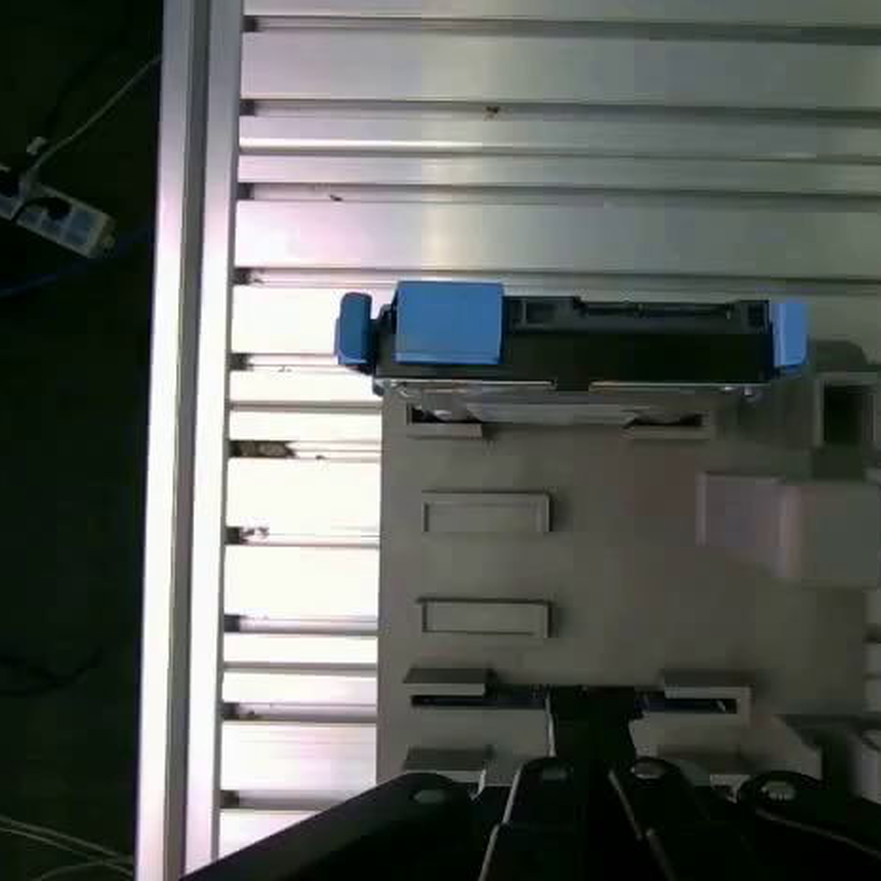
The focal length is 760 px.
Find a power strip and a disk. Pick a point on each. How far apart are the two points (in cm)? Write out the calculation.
Power strip: at (19, 196), depth ≈ 114.4 cm
Disk: at (580, 350), depth ≈ 19.0 cm
Offset across the image ≈ 87.6 cm
Depth offset = 114.4 − 19.0 = 95.4 cm
Total distance = √(offset across the image² + depth offset²) = √(87.6² + 95.4²) = 129.5 cm
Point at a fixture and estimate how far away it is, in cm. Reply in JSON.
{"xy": [600, 580], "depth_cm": 33.3}
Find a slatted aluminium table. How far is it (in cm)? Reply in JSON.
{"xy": [506, 141], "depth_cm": 35.0}
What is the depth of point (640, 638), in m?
0.333
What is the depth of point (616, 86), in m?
0.349
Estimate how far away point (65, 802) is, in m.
1.168
